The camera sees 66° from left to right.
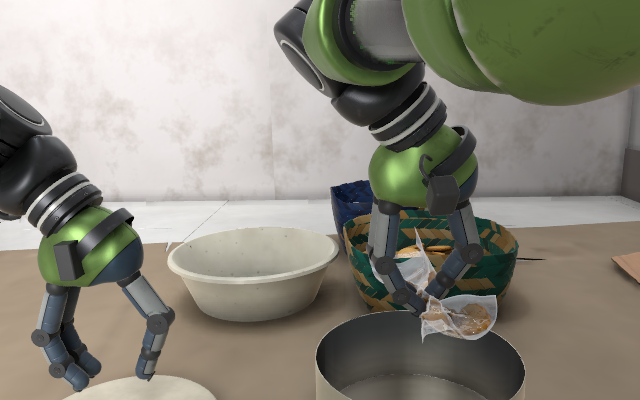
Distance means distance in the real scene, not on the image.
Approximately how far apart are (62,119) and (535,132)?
1.506m

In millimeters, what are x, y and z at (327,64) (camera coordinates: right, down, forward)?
(5, -85, 308)

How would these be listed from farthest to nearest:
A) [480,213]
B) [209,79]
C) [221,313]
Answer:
[209,79], [480,213], [221,313]

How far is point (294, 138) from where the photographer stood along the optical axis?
61.88 inches

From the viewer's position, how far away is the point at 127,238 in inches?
16.95

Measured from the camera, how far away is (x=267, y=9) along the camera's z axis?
4.901 ft

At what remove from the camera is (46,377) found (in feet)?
1.993

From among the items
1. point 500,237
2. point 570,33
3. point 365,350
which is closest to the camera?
point 570,33

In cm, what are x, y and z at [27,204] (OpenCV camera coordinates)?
(-24.5, 0.4, 41.4)

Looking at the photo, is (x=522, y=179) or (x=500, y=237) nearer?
(x=500, y=237)

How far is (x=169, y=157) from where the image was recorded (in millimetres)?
1609

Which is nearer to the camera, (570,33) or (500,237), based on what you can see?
(570,33)

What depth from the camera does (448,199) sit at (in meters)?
0.333

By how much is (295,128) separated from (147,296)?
116.7cm

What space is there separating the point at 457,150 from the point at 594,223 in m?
1.048

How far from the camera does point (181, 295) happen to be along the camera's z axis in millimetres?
848

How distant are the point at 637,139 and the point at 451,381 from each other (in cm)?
125.3

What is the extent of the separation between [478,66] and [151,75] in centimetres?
156.0

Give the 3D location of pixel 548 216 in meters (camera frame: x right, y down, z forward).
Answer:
(0.612, 0.044, 1.320)

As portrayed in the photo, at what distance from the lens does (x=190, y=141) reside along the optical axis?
159.4 cm

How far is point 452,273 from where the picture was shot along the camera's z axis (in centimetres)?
43.3

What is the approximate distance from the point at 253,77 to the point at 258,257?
783 millimetres

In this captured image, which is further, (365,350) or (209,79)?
(209,79)
